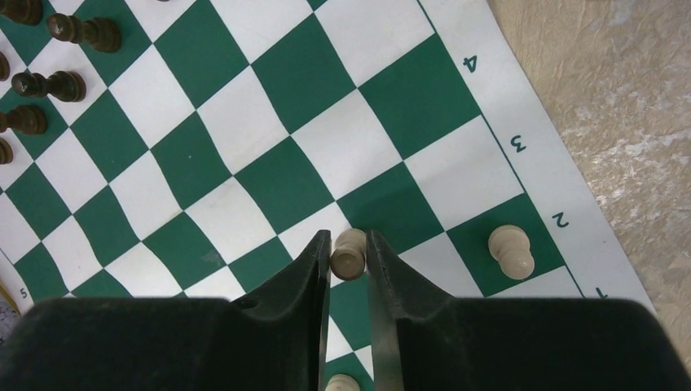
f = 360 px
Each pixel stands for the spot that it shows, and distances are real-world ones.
How far is point (217, 35) to point (333, 306)? around 14.1 centimeters
From this vantage point, how far off is point (333, 306)? around 18.2 centimeters
What is the depth value of point (321, 129)? around 15.9 centimeters
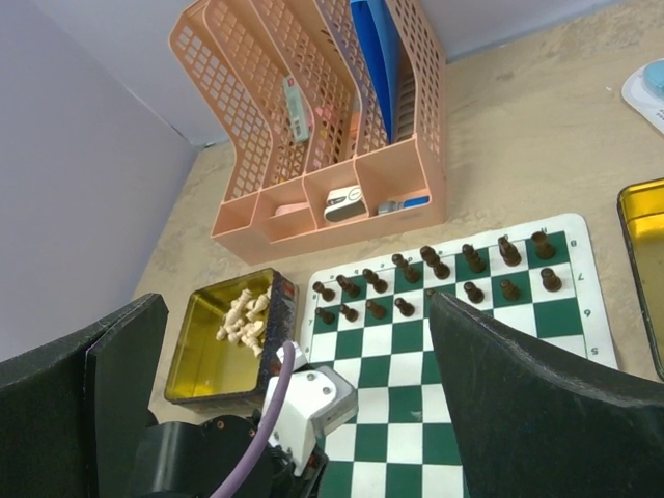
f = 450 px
How far is point (516, 40) to point (648, 243)? around 36.9 centimeters
From this vantage point, how far off is point (202, 416)? around 60.6 centimeters
What is the depth value of point (541, 297)? around 43.9 centimeters
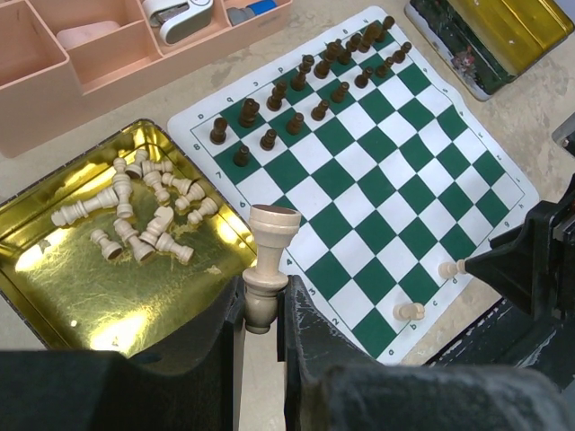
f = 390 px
How far is point (32, 264) to point (180, 83)? around 22.3 centimeters
From this vantage point, how far off is point (51, 137)? around 35.4 centimeters
What is the depth value of point (375, 277)? around 40.1 centimeters
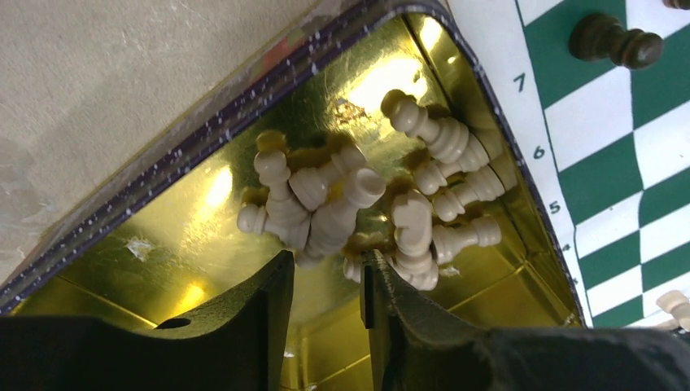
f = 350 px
How far is point (155, 142) to point (373, 233)? around 9.4 centimeters
From this vantage point, how far off is point (35, 215)? around 13.2 centimeters
What is the depth value of point (373, 233)? around 15.9 centimeters
